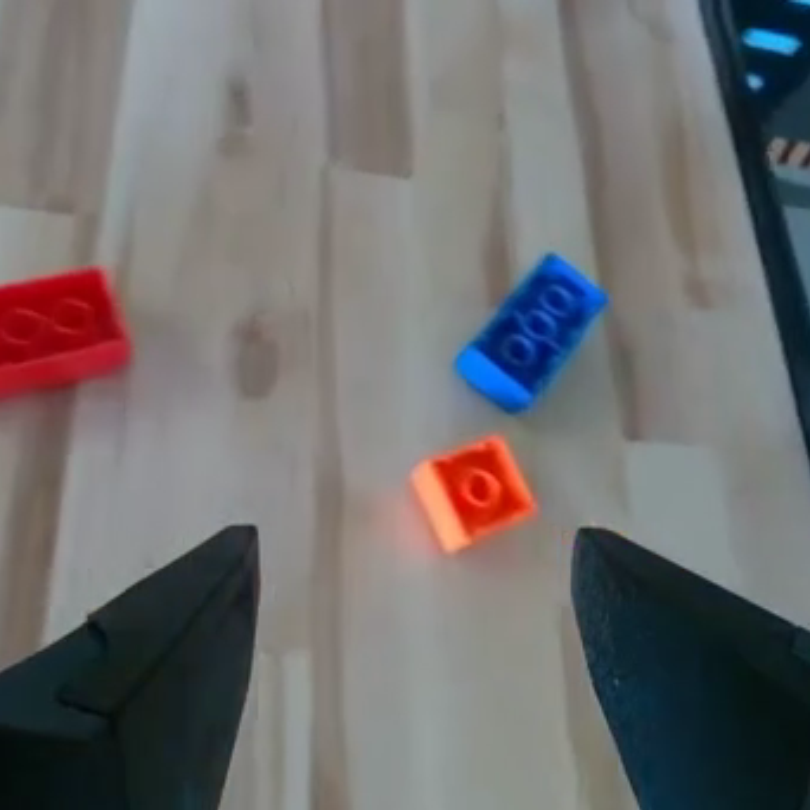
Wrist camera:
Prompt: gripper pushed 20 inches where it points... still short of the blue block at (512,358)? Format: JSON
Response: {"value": false}

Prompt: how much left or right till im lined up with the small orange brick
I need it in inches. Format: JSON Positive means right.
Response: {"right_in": 1.2}

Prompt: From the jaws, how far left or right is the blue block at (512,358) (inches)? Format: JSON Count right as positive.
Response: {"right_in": 2.0}

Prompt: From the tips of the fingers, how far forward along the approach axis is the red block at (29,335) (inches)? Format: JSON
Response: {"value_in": 6.4}

